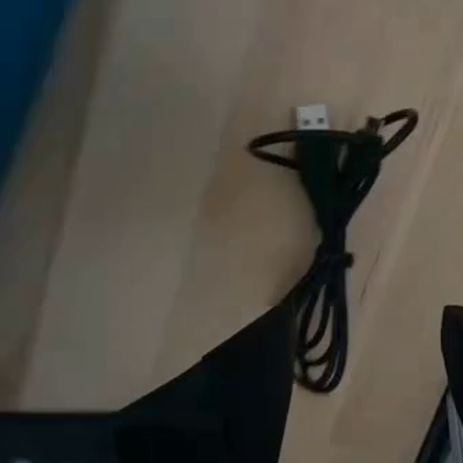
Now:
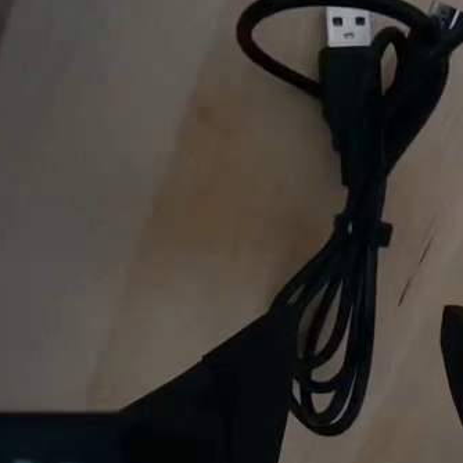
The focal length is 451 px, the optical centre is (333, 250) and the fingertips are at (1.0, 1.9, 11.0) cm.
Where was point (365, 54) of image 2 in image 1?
[326, 143]
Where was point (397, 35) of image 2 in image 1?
[349, 140]
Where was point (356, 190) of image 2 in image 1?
[328, 234]
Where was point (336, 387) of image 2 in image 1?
[325, 363]
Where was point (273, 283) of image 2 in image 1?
[274, 295]
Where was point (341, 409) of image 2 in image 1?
[330, 376]
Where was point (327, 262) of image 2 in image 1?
[313, 280]
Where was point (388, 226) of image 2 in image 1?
[350, 255]
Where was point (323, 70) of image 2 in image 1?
[300, 155]
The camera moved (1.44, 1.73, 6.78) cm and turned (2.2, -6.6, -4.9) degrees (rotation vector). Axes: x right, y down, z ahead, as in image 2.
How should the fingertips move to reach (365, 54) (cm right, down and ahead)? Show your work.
Same point in image 1: (326, 143)
Lens distortion: small
Corrected for the turn = (326, 143) rotated by (-2.2, 6.6, 4.9) degrees = (386, 163)
Shift in y = 163 - 54 = 109 px
Pixels from centre = 163 - 250 = -87 px
Depth = (focal length * move down - pixels from centre * move ahead) / shift = (451 * 1.73 - (-87) * 6.78) / 109 = (780.23 - (-589.86)) / 109 = 1370.09 / 109 = 12.6 cm
Right of the camera = (x - centre x) * depth / focal length = (365 - 333) * 12.6 / 451 = 0.9 cm
Down from the camera = (y - centre y) * depth / focal length = (54 - 250) * 12.6 / 451 = -5.5 cm
Offset = (right, down, depth) - fingertips = (0.9, -5.5, 12.6) - (1.0, 1.9, 11.0) = (-0.1, -7.4, 1.6) cm
Would closing now pinch that exact spot? no
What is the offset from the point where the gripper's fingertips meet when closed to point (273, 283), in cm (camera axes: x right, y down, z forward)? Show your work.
Same point in image 1: (274, 295)
Lens distortion: small
Corrected for the turn = (274, 295) rotated by (-2.2, 6.6, 4.9) degrees = (322, 309)
Shift in x = 322 - 273 = 49 px
Pixels from centre = 322 - 333 = -11 px
Depth = (focal length * move right - pixels from centre * move ahead) / shift = (451 * 1.44 - (-11) * 6.78) / 49 = (649.44 - (-74.58)) / 49 = 724.02 / 49 = 14.8 cm
Right of the camera = (x - centre x) * depth / focal length = (273 - 333) * 14.8 / 451 = -2.0 cm
Down from the camera = (y - centre y) * depth / focal length = (283 - 250) * 14.8 / 451 = 1.1 cm
Offset = (right, down, depth) - fingertips = (-2.0, 1.1, 14.8) - (1.0, 1.9, 11.0) = (-3.0, -0.8, 3.8) cm
Would closing now pinch that exact spot? no
